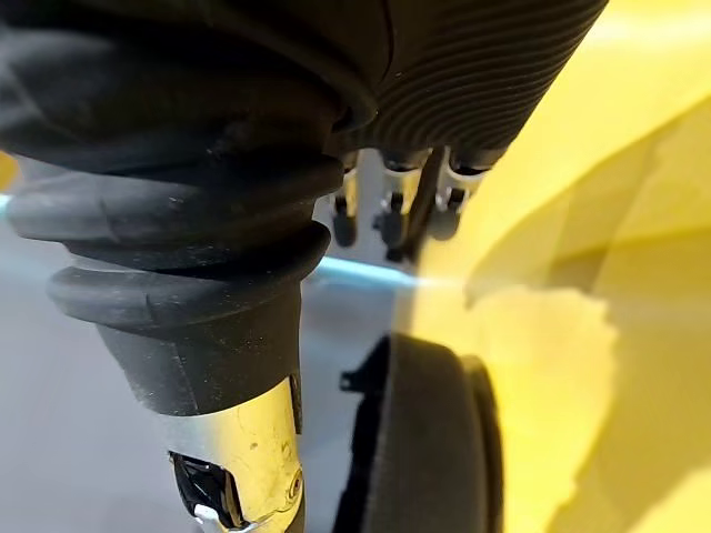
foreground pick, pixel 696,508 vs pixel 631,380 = pixel 696,508
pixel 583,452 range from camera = 16.6 cm
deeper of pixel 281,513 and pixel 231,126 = pixel 281,513
